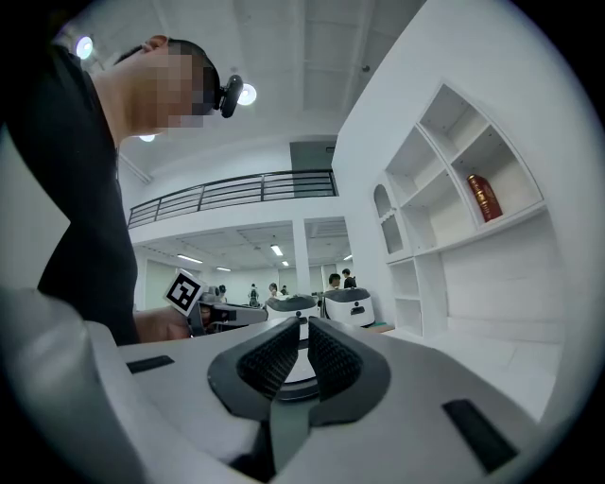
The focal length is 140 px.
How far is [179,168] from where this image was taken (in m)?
3.46

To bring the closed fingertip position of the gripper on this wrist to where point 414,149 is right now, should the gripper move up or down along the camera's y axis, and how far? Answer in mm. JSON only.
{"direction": "up", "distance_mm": 668}

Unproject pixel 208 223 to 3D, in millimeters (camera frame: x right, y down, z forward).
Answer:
(-1990, -446, 2686)

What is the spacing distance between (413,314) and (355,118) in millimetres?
2433

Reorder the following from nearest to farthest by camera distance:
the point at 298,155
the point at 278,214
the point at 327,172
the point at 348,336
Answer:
the point at 348,336, the point at 278,214, the point at 327,172, the point at 298,155

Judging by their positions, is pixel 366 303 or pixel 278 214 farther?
pixel 278 214

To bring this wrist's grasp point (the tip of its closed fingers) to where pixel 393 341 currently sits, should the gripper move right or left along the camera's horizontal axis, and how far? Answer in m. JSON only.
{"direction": "right", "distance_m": 0.056}

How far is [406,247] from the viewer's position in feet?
2.53

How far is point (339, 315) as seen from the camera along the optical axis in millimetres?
1416

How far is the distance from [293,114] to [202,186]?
10.888 ft

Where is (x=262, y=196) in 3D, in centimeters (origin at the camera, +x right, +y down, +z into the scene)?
(-90.4, -109.2, 305.4)

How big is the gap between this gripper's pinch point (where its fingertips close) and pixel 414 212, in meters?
1.07

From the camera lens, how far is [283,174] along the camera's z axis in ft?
10.67

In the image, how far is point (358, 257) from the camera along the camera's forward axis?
2131 mm

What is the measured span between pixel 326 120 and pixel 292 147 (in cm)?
135.0

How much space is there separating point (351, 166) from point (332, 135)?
2.53 m

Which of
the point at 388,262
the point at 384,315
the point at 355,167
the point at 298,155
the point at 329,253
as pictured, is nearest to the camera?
the point at 388,262

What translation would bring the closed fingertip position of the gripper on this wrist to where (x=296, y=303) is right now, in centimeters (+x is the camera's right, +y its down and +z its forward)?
(-5.2, 52.3, 121.5)

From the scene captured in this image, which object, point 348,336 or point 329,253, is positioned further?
point 329,253

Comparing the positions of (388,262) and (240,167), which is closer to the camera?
(388,262)

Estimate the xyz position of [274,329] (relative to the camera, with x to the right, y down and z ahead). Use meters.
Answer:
(-0.018, 0.056, 0.085)

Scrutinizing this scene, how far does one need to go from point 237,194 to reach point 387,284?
3402mm

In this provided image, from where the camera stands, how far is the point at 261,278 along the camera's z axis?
5173 millimetres

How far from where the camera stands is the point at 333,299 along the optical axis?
1.54m

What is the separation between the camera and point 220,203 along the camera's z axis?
3025 millimetres

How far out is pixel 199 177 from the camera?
335.8 centimetres

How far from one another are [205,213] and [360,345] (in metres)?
3.53
